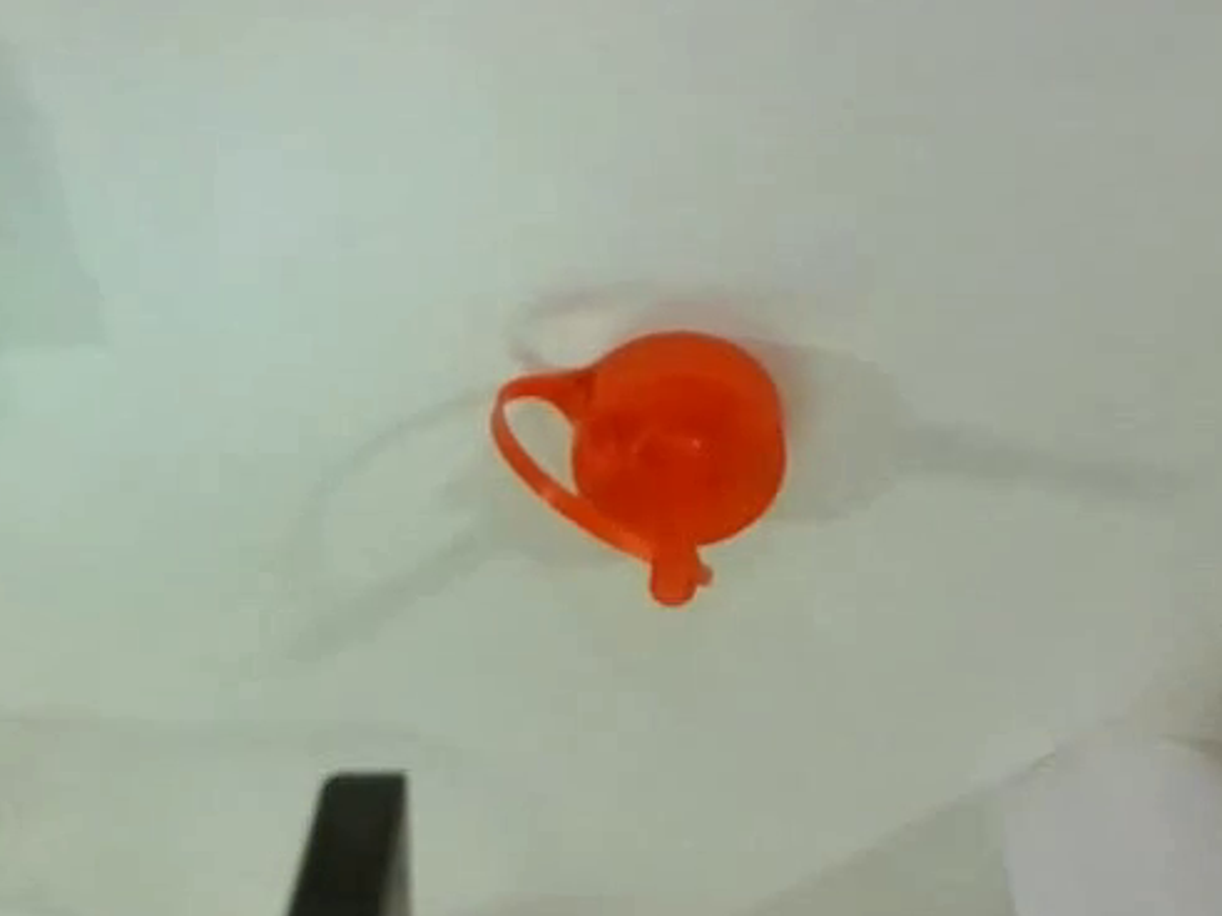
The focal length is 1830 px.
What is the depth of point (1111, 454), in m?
0.360
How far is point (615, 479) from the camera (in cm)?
35.0
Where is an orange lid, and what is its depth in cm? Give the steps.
Position in the image: (675, 399)
Edge pixels: (573, 519), (729, 342)
Span in pixels = sqrt((729 - 573)^2 + (519 - 342)^2) = 236 px
Physical span: about 4.8 cm
Depth = focal length * physical span / span in pixels = 1830 * 4.8 / 236 = 37.2 cm
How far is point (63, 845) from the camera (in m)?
0.442
